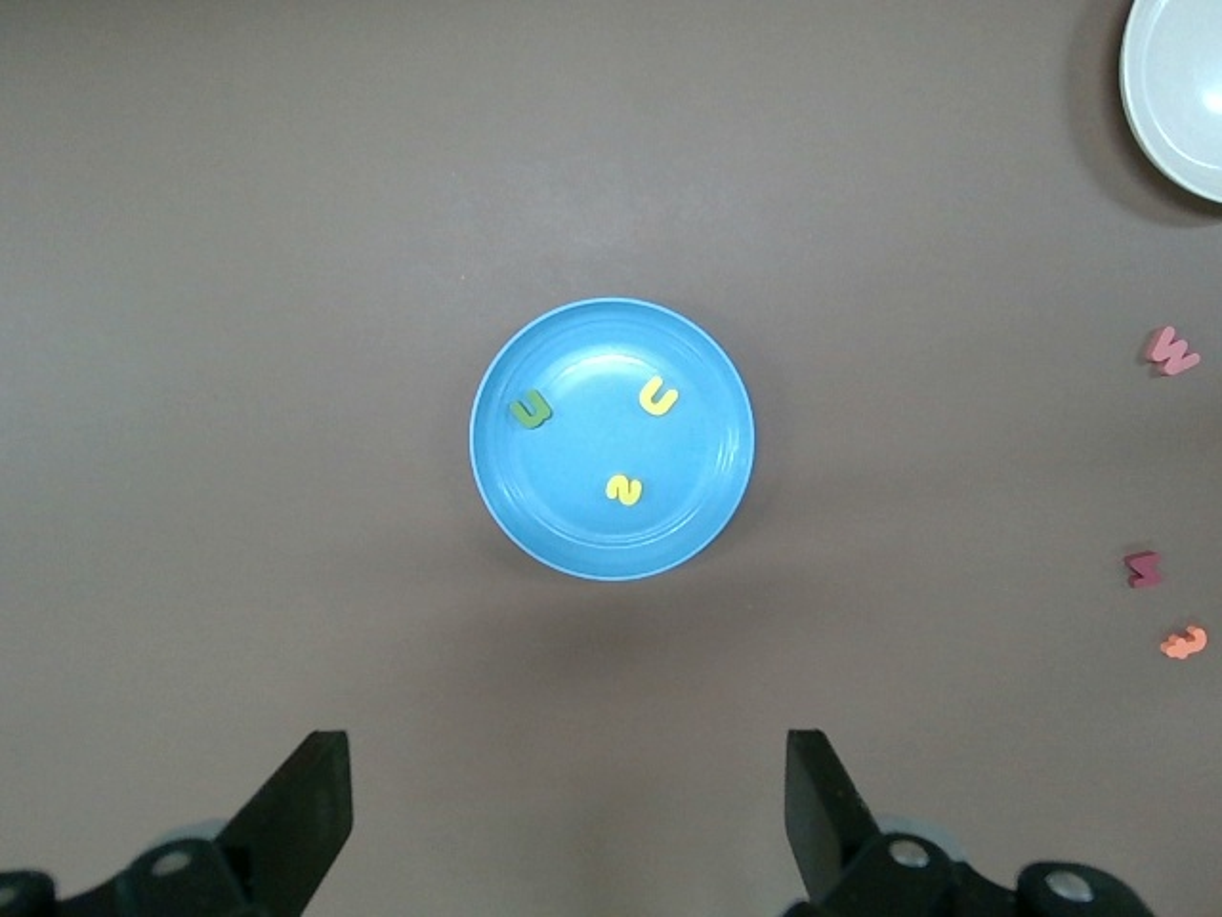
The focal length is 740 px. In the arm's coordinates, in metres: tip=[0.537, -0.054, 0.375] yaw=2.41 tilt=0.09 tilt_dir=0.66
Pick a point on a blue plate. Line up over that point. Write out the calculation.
Blue plate: pixel (613, 478)
Going straight down, the gripper lands at: (611, 461)
Offset right in the image ≈ 0.001 m
Offset up in the image ≈ -0.012 m
Image right, in the arm's axes = (cos(yaw), sin(yaw)) = (cos(2.41), sin(2.41)) = (-0.744, 0.668)
Image up, in the arm's axes = (-sin(yaw), cos(yaw)) = (-0.668, -0.744)
Move = offset right * image right + offset up * image up = 0.001 * (-0.744, 0.668) + (-0.012) * (-0.668, -0.744) = (0.007, 0.010) m
Target = tip + move = (0.537, -0.054) + (0.007, 0.010) = (0.544, -0.044) m
Length of the move = sqrt(0.007^2 + 0.010^2) = 0.012 m
Lined up to begin with (within 0.02 m)? 0.012 < 0.02, so yes
